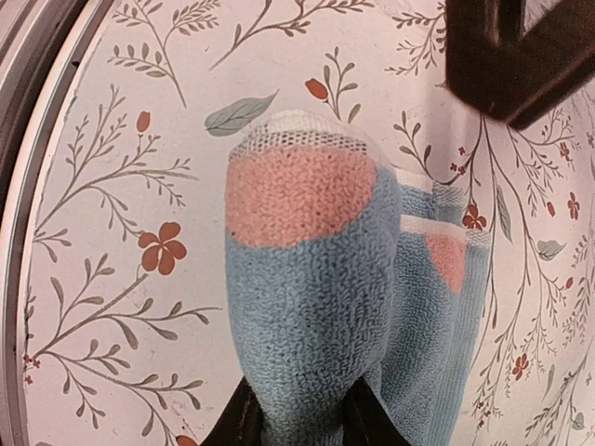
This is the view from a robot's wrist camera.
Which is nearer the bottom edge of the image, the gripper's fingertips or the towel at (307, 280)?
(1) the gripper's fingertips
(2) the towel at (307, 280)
(1) the gripper's fingertips
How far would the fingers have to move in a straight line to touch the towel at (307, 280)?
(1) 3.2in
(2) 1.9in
(2) 1.9in
